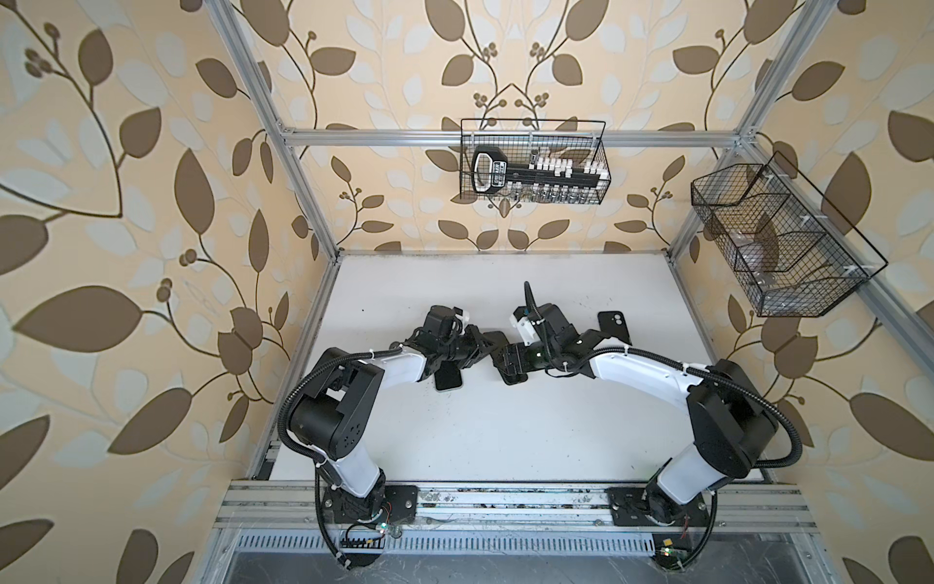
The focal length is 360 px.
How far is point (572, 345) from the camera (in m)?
0.662
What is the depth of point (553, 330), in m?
0.686
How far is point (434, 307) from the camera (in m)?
0.776
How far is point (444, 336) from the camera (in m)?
0.765
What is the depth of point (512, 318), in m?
0.831
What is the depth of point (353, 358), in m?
0.533
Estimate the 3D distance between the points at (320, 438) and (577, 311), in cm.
80.6
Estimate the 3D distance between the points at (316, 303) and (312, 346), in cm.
18.3
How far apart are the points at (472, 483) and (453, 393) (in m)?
0.212
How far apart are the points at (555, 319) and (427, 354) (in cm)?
25.8
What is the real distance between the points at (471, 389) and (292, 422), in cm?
50.2
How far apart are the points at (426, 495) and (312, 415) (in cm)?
41.6
